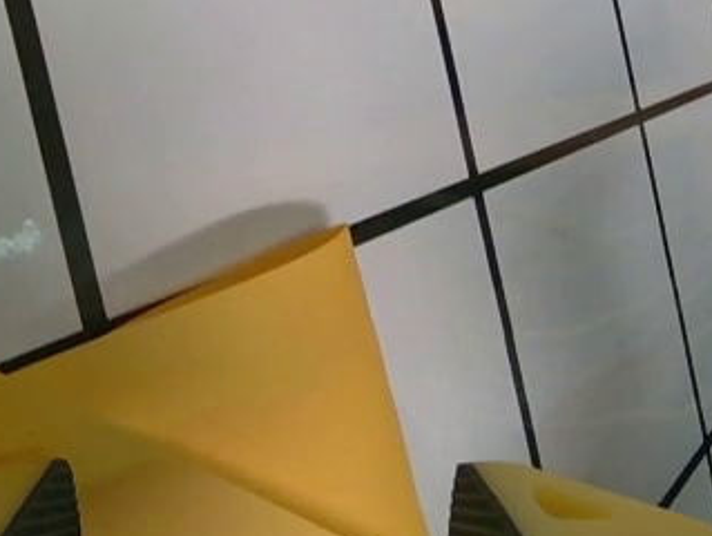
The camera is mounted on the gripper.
Could you estimate how far the layered paper at (255, 400) is from the camera?
1) 5 inches
2) 3 inches
1) 5 inches
In terms of depth, which comes first from the camera: pixel (498, 168) or pixel (387, 284)?
1) pixel (498, 168)
2) pixel (387, 284)
2) pixel (387, 284)
Camera-to-pixel (563, 374) range?
1) 8 inches
2) 6 inches
1) 8 inches
Depth reading at pixel (463, 206)?
1) 4 inches
2) 7 inches
2) 7 inches
farther from camera: pixel (130, 90) or pixel (518, 278)?
1) pixel (130, 90)
2) pixel (518, 278)
2) pixel (518, 278)
What's the depth to pixel (536, 7)?
1) 22 inches
2) 9 inches
3) 14 inches
2) 9 inches
